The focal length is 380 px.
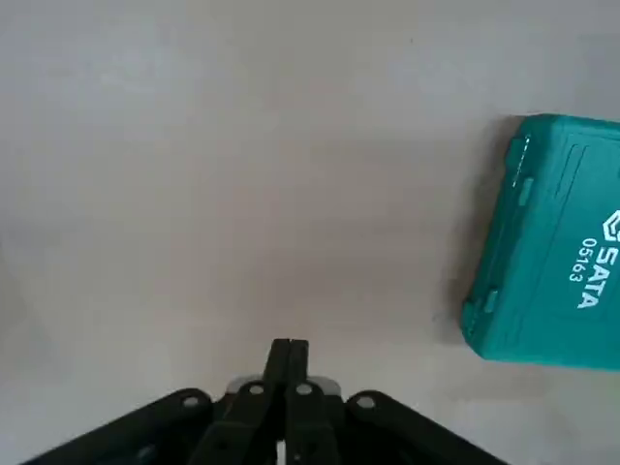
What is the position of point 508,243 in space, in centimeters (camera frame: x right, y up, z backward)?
(26.6, -0.8, -50.6)

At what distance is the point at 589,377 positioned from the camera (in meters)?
0.682

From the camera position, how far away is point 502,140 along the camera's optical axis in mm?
509

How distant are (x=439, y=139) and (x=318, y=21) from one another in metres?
0.212

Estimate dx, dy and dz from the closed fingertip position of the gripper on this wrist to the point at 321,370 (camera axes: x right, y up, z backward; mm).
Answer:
(23, -162, -447)

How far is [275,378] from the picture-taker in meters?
0.120

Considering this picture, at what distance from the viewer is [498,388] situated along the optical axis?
26.13 inches

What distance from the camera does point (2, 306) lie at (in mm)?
507

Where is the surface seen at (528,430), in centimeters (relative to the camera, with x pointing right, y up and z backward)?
(41.3, -36.8, -71.0)

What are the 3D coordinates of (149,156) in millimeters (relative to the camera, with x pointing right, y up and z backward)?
(-201, 101, -465)

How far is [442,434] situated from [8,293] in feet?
1.979

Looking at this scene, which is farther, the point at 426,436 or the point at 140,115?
the point at 140,115

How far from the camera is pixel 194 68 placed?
0.438 meters

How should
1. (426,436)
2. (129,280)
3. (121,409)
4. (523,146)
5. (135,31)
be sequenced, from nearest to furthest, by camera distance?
(426,436), (135,31), (523,146), (129,280), (121,409)

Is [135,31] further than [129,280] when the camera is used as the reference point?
No

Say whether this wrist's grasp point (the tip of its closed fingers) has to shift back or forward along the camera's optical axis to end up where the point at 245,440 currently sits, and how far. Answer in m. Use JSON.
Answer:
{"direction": "back", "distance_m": 0.074}

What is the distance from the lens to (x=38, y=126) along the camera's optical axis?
1.439 feet

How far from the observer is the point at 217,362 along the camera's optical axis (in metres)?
0.577

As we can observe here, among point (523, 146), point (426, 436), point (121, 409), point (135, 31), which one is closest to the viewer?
point (426, 436)

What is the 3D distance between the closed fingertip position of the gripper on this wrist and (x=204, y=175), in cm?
37.3

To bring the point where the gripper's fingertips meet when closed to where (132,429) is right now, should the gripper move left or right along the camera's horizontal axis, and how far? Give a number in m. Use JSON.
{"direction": "left", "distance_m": 0.035}

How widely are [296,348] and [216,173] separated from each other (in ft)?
1.248

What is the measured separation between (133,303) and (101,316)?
0.050 m

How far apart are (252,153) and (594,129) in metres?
0.414

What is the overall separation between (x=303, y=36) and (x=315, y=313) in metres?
0.373

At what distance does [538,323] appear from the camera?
0.524 meters

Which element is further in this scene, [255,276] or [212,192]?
[255,276]
